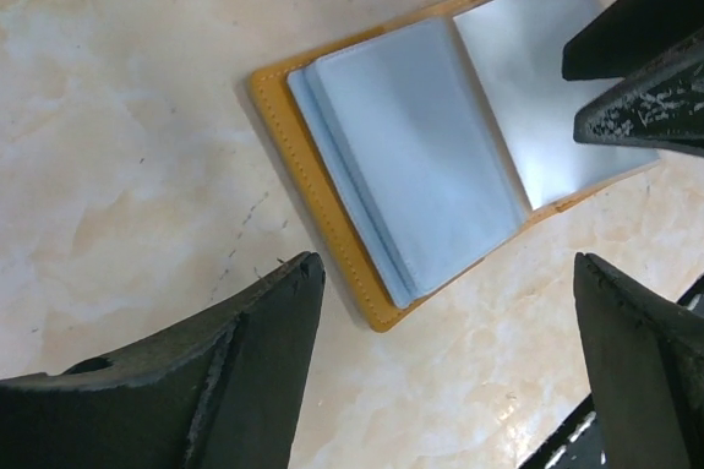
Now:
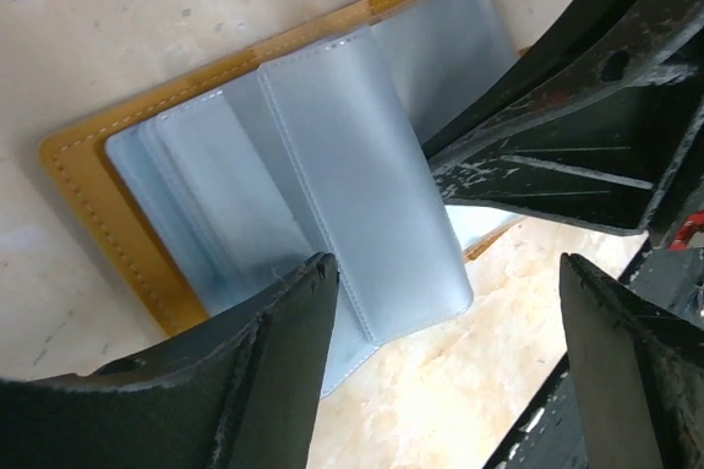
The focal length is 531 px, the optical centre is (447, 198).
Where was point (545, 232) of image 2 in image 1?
[632, 203]
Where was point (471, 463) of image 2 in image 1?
[561, 403]
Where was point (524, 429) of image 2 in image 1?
hidden
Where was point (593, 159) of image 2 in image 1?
moved
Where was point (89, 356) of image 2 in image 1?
[275, 227]
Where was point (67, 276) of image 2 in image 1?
[267, 167]
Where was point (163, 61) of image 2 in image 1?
[334, 31]
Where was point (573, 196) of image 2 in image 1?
moved
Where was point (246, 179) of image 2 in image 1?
[384, 110]
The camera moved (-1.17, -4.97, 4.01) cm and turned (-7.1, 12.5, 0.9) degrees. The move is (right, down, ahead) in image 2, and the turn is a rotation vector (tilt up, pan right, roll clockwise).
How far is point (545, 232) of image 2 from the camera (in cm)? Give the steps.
In image 1: (632, 203)
Lens distortion: small
Corrected for the turn = (632, 203) rotated by (7.1, -12.5, -0.9) degrees = (510, 136)
Parallax in y = 136 − 232 = -96 px
Pixels from centre = 136 − 198 = -62 px
Depth = (focal length × move down − pixels from centre × move ahead) ÷ parallax = (531 × (-4.97) − (-62) × 4.01) ÷ (-96) = (-2639.07 − (-248.62)) ÷ (-96) = -2390.45 ÷ (-96) = 24.9 cm
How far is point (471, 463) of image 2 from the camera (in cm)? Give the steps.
In image 1: (561, 403)
Lens distortion: small
Corrected for the turn = (561, 403) rotated by (7.1, -12.5, -0.9) degrees = (444, 326)
Parallax in y = 326 − 463 = -137 px
Pixels from centre = 326 − 198 = 128 px
Depth = (focal length × move down − pixels from centre × move ahead) ÷ parallax = (531 × (-4.97) − 128 × 4.01) ÷ (-137) = (-2639.07 − 513.28) ÷ (-137) = -3152.35 ÷ (-137) = 23.0 cm
